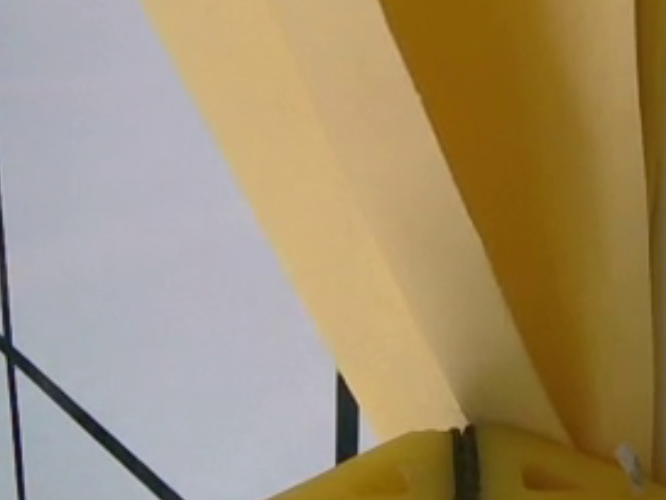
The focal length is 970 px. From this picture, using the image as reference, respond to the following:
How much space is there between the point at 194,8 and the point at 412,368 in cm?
4.9

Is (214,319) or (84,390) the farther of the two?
(84,390)

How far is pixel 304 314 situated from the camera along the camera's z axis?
0.117 meters

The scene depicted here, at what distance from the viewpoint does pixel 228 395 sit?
0.135 metres

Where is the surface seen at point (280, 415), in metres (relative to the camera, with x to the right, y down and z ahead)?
(-0.006, 0.020, 0.126)

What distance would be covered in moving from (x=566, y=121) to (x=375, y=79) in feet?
0.055

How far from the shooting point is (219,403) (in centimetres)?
13.8

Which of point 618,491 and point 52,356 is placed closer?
point 618,491

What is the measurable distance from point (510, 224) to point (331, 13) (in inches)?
0.91

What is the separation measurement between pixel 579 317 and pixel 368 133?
2.4cm

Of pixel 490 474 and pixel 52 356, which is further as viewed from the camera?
pixel 52 356

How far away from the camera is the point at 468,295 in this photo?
8.3 centimetres

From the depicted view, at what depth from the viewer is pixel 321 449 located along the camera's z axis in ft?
0.397

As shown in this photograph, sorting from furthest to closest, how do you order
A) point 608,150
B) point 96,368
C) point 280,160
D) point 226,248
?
point 96,368, point 226,248, point 280,160, point 608,150

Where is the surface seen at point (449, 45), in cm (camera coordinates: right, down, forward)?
(0.9, -1.6, 7.6)

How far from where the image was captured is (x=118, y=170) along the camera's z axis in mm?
146

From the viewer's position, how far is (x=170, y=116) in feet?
0.427

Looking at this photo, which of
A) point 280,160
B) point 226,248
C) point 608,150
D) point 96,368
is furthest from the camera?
point 96,368

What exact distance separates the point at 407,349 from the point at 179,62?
47mm

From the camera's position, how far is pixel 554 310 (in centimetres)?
7.9

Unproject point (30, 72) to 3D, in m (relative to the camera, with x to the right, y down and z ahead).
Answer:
(-0.049, -0.029, 0.162)

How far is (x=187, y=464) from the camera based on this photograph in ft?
0.491

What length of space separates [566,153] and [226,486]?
0.085 metres
